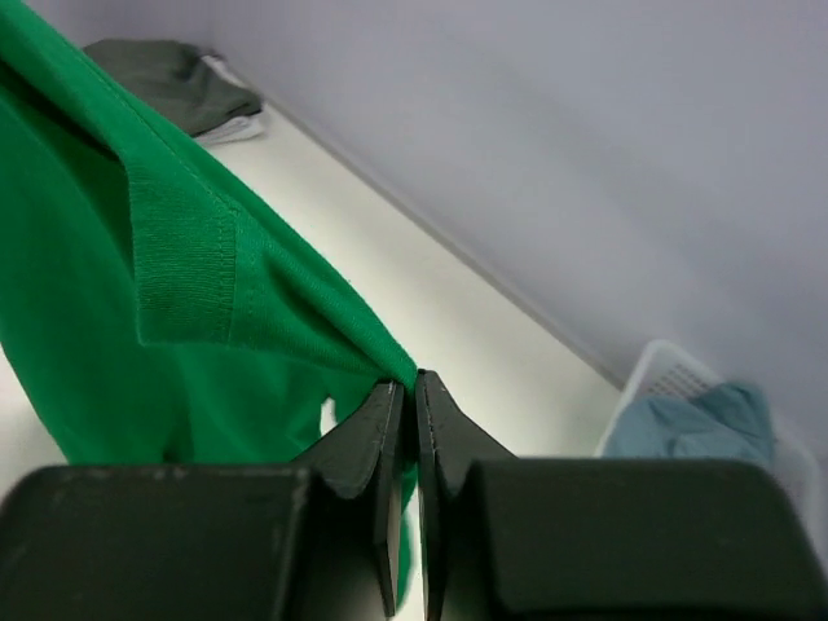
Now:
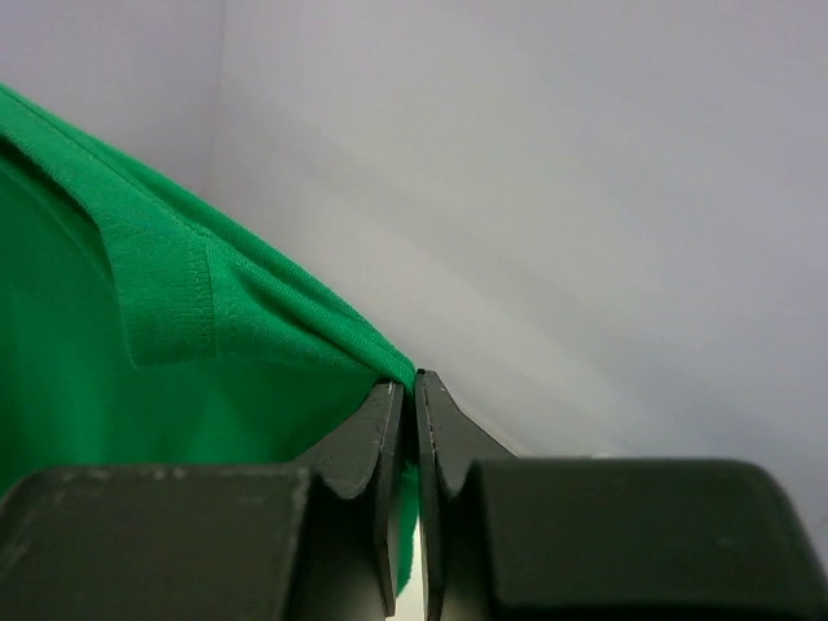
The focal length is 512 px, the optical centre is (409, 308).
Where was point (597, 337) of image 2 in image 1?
[676, 209]
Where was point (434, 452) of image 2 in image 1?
on the gripper
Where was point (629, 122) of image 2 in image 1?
out of view
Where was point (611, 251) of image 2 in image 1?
[713, 98]
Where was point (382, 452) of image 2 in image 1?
on the gripper
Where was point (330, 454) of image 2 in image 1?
on the gripper
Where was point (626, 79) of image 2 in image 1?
out of view
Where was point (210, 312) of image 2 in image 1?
moved
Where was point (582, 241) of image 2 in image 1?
[677, 85]
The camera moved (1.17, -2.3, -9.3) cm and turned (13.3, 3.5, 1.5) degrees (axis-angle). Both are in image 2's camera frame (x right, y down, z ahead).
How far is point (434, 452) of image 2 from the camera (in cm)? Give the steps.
Same point in image 1: it moves with the camera, so can't triangulate
Estimated depth ≈ 8.4 cm
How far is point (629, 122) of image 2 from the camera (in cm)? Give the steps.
Same point in image 1: out of view, so can't triangulate
Estimated depth ≈ 61.3 cm
